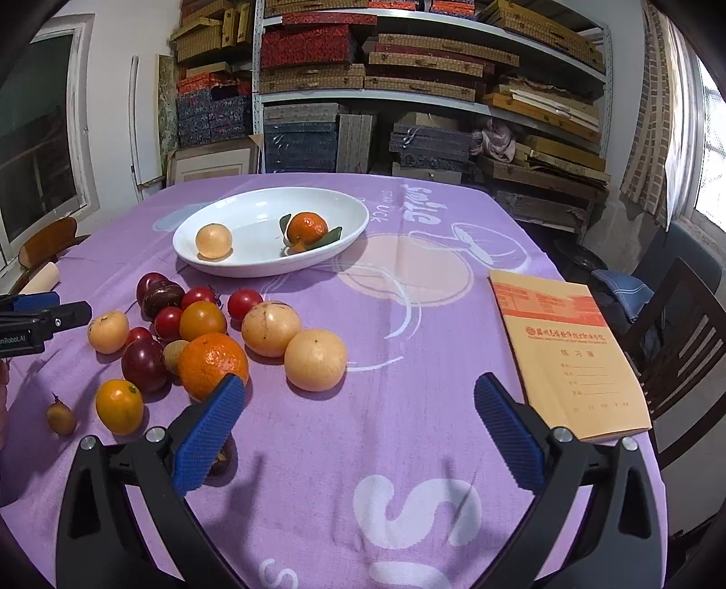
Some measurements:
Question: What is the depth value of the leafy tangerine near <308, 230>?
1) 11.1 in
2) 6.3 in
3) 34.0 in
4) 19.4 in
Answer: 1)

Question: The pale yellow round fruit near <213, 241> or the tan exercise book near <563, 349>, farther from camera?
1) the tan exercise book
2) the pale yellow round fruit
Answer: 2)

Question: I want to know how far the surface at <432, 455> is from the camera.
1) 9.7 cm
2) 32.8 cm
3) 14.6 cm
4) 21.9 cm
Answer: 3)

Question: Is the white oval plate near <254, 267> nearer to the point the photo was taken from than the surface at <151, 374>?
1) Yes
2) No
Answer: 2)

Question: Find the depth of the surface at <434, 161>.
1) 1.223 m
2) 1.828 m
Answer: 1)

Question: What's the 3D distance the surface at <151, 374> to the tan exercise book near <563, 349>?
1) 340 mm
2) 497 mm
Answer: 1)

